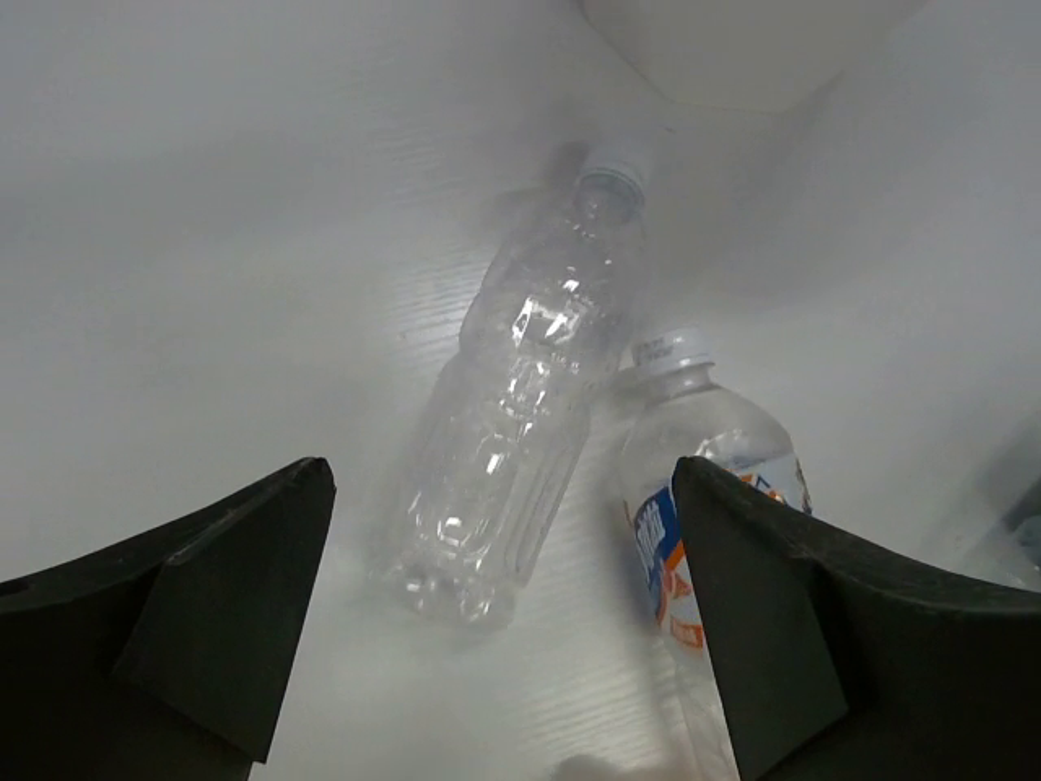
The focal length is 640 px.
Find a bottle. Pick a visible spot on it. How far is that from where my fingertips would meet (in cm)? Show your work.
Where the fingertips would meet: pixel (499, 469), depth ~ 14.9 cm
Bottle: pixel (547, 326), depth ~ 23.4 cm
Forward = object depth - fingertip depth = 23.4 - 14.9 = 8.5 cm
Right of the fingertips ~ 1.4 cm
Down from the fingertips ~ -4.3 cm
Distance = sqrt(forward**2 + right**2 + down**2) = sqrt(8.5**2 + 1.4**2 + (-4.3)**2) = 9.6 cm
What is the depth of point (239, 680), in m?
0.104
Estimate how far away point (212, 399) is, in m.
0.265
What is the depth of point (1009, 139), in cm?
34.7
